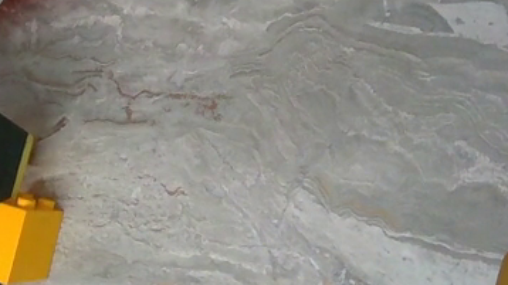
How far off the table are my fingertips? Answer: 17.2 centimeters
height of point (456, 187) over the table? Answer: 0.0 centimeters
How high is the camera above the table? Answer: 26.4 centimeters
